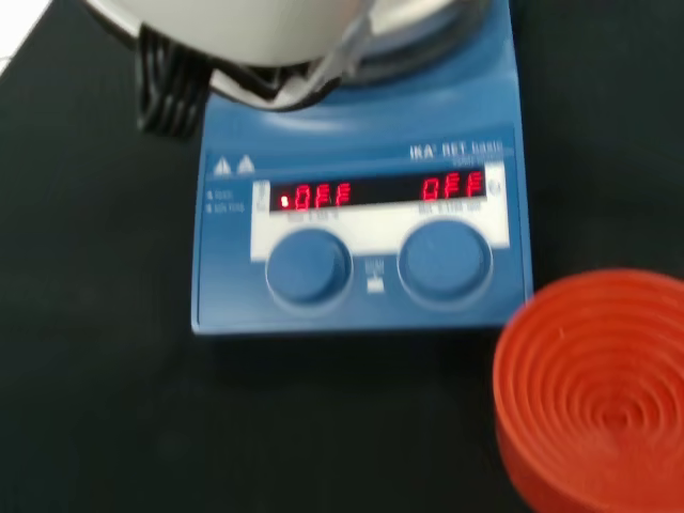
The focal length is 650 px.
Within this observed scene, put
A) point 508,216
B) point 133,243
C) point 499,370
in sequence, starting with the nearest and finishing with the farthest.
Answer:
point 499,370 < point 508,216 < point 133,243

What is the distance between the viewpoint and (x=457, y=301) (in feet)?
0.92

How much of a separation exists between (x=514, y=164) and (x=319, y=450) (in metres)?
0.16

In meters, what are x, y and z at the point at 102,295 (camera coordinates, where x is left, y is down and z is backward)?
(0.129, 0.020, -0.350)

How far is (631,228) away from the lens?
315 millimetres

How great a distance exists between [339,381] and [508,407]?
0.293 feet

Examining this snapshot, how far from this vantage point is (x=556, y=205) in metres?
0.33

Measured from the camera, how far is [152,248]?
36.2 centimetres

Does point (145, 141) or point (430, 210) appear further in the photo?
point (145, 141)

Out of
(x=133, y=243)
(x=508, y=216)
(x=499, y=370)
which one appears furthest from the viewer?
(x=133, y=243)

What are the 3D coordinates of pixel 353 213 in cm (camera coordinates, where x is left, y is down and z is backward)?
(-0.4, -2.1, -31.1)

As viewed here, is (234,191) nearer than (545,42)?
Yes

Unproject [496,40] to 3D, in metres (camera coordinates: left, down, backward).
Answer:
(-0.079, -0.113, -0.342)

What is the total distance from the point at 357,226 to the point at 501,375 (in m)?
0.10

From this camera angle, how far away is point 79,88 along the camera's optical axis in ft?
1.48

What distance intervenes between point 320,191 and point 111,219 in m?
0.14

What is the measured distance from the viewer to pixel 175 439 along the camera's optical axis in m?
0.30

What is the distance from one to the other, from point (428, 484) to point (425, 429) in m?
0.02

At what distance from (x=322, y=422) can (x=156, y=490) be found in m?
0.08

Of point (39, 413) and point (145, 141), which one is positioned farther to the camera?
point (145, 141)

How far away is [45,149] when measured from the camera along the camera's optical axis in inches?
16.64

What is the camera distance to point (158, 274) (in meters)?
0.35

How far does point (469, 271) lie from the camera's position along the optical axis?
10.99 inches
